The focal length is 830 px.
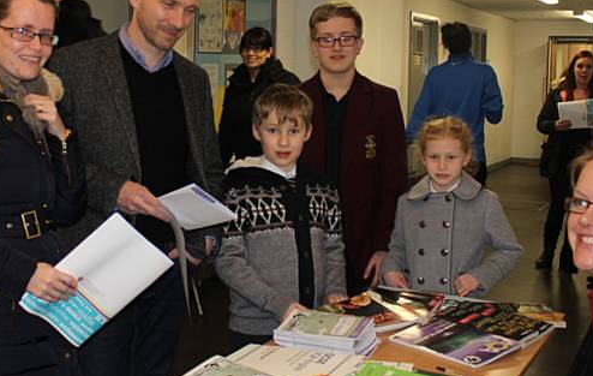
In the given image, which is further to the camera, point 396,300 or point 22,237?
point 396,300

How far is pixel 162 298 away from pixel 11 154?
0.77 metres

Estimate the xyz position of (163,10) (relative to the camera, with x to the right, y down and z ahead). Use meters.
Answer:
(-0.39, -0.53, 2.45)

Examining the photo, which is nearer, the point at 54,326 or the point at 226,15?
the point at 54,326

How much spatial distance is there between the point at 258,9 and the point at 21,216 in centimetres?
446

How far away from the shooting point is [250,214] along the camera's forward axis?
259 cm

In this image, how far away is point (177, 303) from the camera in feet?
8.79

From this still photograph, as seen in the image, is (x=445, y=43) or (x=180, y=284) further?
(x=445, y=43)

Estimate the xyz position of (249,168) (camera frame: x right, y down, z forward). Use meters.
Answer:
(-0.15, -0.06, 2.64)

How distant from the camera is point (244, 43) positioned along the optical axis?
5007mm

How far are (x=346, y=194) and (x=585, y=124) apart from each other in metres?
3.89

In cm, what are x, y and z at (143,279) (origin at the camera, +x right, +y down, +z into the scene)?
(-40, 24, 217)

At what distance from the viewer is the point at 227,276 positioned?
255 centimetres

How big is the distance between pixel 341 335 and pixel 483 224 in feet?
3.21

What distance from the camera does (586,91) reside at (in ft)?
21.4

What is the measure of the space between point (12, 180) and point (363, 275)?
55.0 inches

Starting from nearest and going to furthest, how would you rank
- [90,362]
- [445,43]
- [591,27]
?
[90,362], [445,43], [591,27]

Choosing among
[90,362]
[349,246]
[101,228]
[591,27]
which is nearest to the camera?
[101,228]

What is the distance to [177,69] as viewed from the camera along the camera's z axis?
2.66 metres

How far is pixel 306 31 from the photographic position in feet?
22.5

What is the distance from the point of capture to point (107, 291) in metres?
2.12

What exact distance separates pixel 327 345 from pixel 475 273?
866mm

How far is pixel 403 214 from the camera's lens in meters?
2.99
